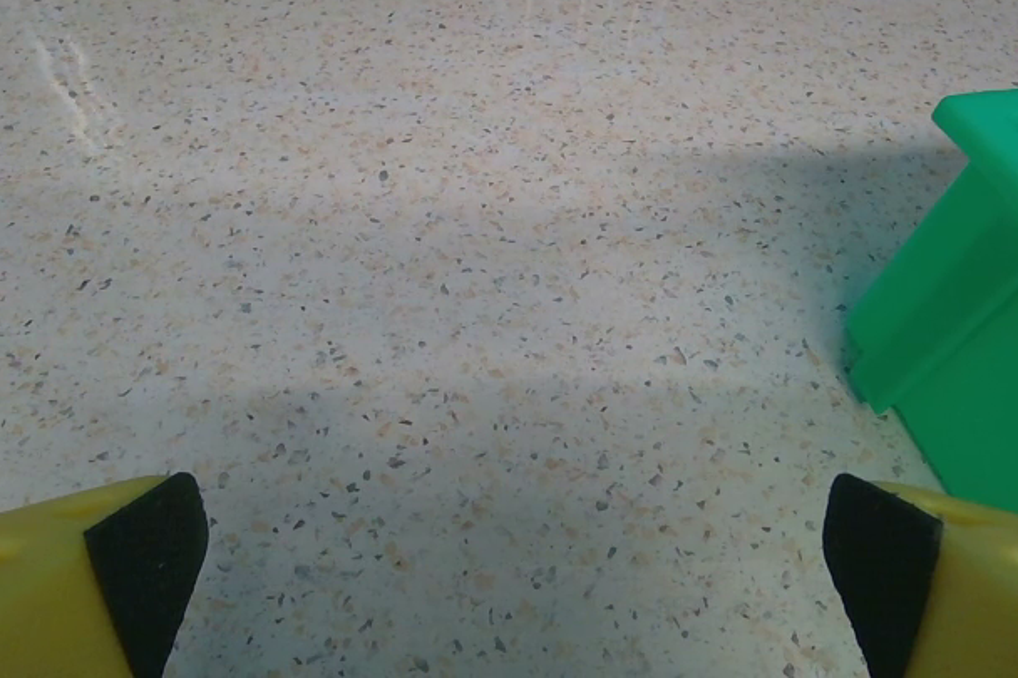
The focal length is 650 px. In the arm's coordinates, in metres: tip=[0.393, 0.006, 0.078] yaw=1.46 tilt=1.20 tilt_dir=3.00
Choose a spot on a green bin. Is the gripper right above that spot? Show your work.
Green bin: pixel (966, 328)
Spot straight below the gripper: (496, 631)
Offset right in the image ≈ 0.103 m
Offset up in the image ≈ 0.052 m
Image right, in the arm's axes = (cos(yaw), sin(yaw)) = (cos(1.46), sin(1.46)) = (0.111, 0.994)
Image up, in the arm's axes = (-sin(yaw), cos(yaw)) = (-0.994, 0.111)
Move = offset right × image right + offset up × image up = 0.103 × (0.111, 0.994) + 0.052 × (-0.994, 0.111) = (-0.040, 0.108) m
New position = tip + move = (0.393, 0.006) + (-0.040, 0.108) = (0.353, 0.114) m
Distance to move = √((-0.040)² + 0.108²) = 0.115 m
Lined up (within 0.02 m)? 0.115 ≥ 0.02, so no
